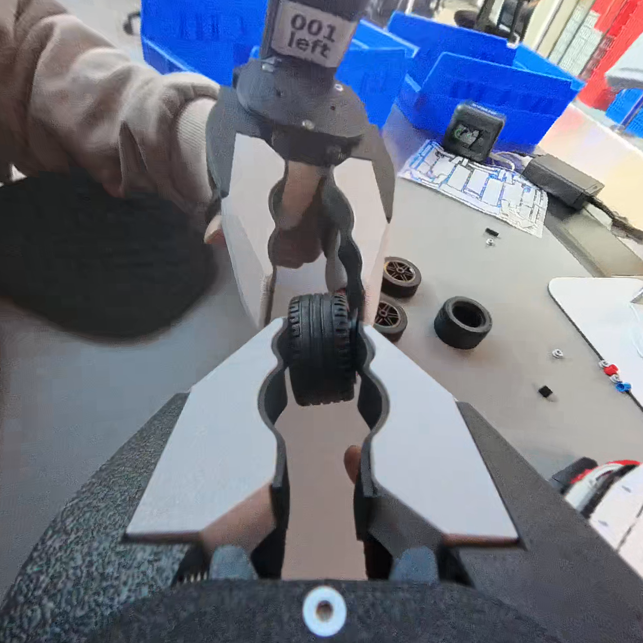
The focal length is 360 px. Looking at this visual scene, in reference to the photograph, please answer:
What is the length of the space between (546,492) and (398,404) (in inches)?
1.40

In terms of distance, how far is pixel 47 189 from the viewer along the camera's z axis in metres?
0.308

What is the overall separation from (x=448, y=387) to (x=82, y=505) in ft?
0.825

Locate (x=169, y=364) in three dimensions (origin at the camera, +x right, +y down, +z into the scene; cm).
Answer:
(-10.0, 3.2, 24.0)

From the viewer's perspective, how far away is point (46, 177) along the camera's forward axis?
12.37 inches

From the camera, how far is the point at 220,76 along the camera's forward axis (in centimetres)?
58.2

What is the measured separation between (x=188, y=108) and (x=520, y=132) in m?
0.633

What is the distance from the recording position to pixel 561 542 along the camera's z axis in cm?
5.7

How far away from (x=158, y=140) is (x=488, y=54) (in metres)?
0.768

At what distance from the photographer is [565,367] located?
0.313m

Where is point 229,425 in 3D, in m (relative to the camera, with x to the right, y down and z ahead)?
(-0.021, 0.025, 0.083)

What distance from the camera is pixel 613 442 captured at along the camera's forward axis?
10.41 inches

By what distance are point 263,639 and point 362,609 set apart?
0.044 feet

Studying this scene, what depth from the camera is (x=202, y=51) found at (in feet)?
1.793

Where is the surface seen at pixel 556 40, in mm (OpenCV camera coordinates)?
(2797, -3248, 4636)

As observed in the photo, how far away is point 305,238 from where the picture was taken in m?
0.240

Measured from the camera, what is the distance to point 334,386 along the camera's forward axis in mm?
128

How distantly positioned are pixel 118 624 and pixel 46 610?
14mm
